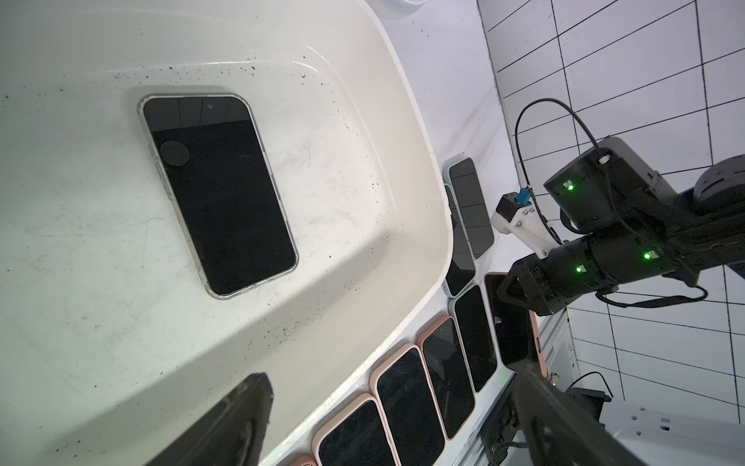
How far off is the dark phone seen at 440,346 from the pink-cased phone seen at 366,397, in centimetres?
12.6 cm
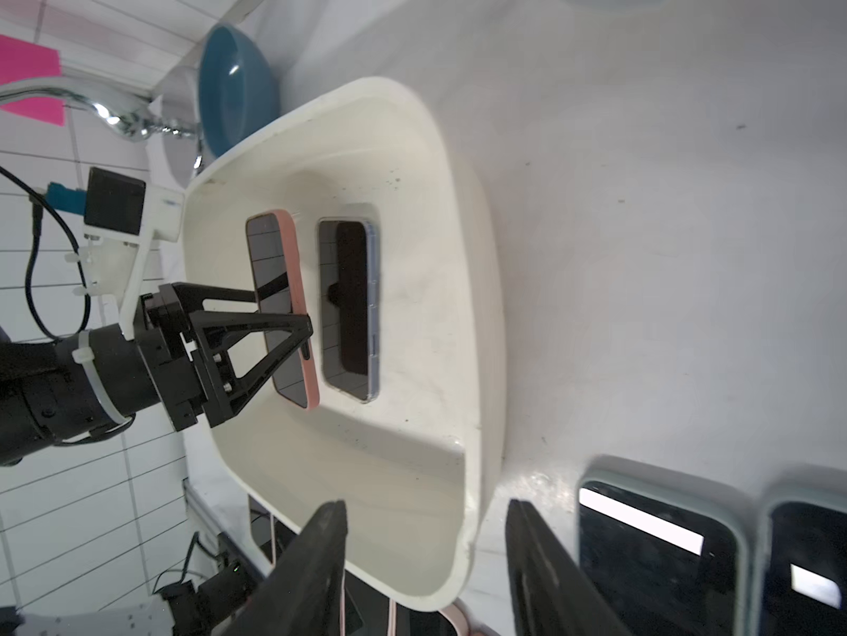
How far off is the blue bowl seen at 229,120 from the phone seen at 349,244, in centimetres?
23.1 cm
